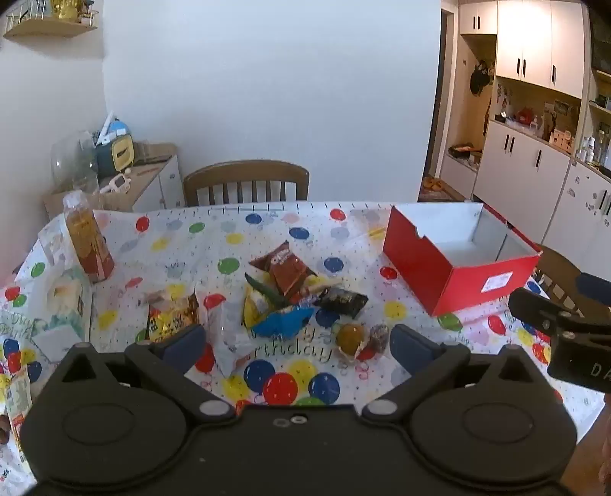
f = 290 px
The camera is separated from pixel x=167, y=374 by 71 mm.
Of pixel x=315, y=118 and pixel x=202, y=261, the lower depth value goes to pixel x=202, y=261.
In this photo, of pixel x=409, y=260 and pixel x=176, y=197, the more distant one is pixel x=176, y=197.
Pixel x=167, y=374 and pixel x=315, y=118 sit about 1292 mm from each other.
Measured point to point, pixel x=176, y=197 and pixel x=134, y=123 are 428 mm apart.
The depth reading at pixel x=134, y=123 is 1028 mm.
